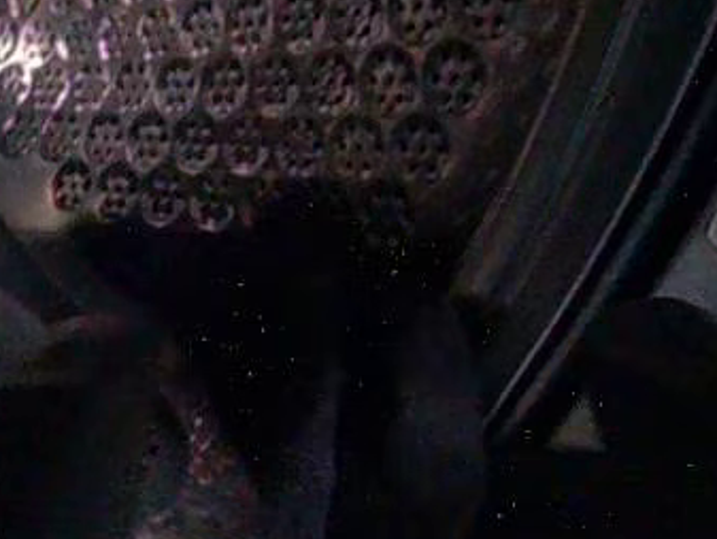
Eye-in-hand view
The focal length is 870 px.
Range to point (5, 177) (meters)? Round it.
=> 0.41 meters
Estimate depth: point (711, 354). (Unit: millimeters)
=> 84 millimeters
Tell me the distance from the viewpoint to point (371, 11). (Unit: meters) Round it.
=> 0.30 meters
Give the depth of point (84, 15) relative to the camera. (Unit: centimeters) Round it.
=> 40 centimeters
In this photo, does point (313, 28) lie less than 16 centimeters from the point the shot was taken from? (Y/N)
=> N
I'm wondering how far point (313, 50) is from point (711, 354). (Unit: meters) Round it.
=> 0.25 meters
